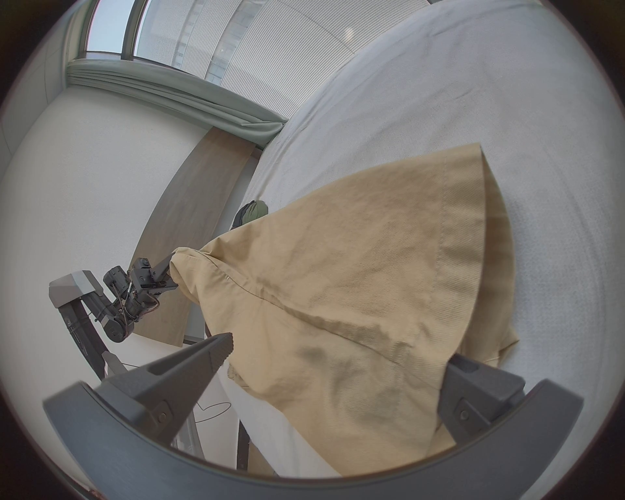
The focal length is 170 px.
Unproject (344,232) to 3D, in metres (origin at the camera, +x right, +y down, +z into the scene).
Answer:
(0.023, -0.012, 0.116)

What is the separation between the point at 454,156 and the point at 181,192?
3.930 ft

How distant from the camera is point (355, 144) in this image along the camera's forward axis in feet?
0.72

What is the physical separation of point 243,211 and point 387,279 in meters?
0.56

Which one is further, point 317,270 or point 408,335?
point 317,270

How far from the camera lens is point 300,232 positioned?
0.483 ft

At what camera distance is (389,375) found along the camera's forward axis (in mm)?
69

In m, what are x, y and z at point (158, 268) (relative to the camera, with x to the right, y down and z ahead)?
(-0.301, 0.035, 0.259)

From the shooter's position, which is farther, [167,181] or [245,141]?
[245,141]

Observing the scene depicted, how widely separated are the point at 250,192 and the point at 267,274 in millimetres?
794

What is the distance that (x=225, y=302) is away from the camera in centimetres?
20.9

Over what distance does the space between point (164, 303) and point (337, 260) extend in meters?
0.99

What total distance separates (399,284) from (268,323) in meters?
0.13

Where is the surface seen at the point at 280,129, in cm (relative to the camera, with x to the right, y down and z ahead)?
(-21.9, -84.7, 102.3)

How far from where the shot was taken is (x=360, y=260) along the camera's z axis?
102mm

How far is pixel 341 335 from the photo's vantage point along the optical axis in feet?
0.32

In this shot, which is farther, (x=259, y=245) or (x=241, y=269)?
(x=241, y=269)

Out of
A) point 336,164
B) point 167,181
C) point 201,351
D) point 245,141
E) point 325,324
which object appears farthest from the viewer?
point 245,141

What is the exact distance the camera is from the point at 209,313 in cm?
19.4

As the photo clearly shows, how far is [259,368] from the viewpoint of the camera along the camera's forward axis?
133 millimetres

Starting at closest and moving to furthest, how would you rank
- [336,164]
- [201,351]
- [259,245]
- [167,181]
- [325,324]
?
[201,351], [325,324], [259,245], [336,164], [167,181]

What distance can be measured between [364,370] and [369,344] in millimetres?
15

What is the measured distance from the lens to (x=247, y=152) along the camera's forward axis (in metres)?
1.15
